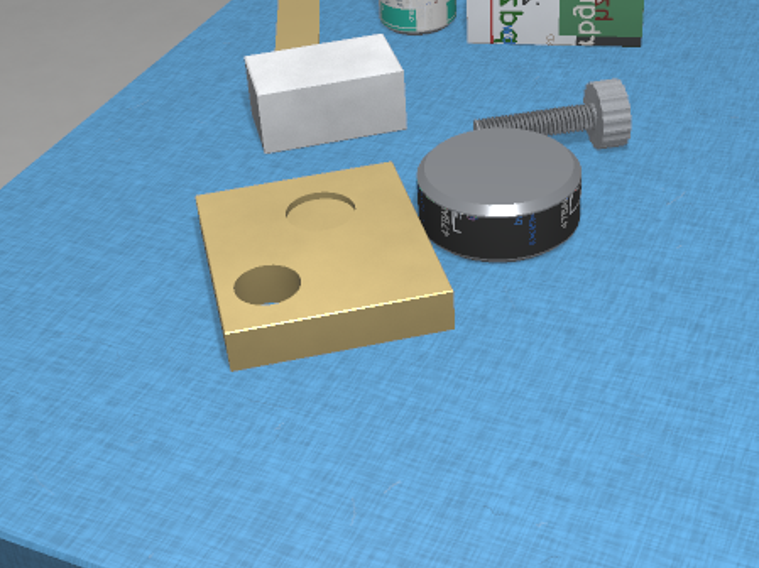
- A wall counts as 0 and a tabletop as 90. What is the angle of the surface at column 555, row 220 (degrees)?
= 0
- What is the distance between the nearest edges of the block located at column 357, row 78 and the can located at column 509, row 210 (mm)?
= 71
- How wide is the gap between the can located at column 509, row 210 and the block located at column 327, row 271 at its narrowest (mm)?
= 5
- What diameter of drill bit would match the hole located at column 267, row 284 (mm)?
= 33
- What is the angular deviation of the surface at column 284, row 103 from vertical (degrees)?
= 0
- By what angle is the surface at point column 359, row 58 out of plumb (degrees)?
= 90
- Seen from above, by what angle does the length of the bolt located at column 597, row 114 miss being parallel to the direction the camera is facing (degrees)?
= 83
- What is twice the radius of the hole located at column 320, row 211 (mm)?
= 37
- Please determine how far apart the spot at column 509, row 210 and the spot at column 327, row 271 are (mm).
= 96
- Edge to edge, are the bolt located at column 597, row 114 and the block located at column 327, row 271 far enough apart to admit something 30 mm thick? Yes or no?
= yes
